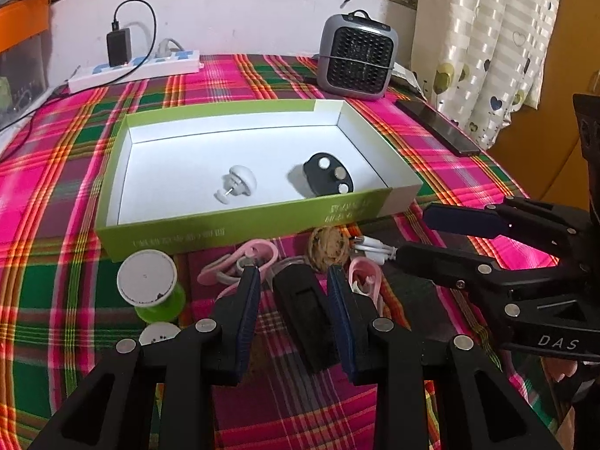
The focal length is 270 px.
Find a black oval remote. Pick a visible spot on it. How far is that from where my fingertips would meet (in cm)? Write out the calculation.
Where the fingertips would meet: at (291, 275), depth ~ 13.1 cm
Black oval remote: at (327, 178), depth ~ 21.0 cm
Ahead = object depth - fingertip depth = 21.0 - 13.1 = 7.9 cm
Right of the fingertips ~ 2.8 cm
Down from the fingertips ~ -5.5 cm
Total distance = sqrt(ahead**2 + right**2 + down**2) = sqrt(7.9**2 + 2.8**2 + (-5.5)**2) = 10.0 cm
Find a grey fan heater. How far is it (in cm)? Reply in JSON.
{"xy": [356, 56], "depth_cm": 35.3}
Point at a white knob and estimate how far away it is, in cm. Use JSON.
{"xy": [238, 182], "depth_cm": 19.5}
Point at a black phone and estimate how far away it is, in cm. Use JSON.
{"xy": [436, 121], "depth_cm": 39.4}
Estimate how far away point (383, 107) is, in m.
0.41
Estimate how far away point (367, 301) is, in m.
0.09
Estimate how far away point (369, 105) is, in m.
0.40
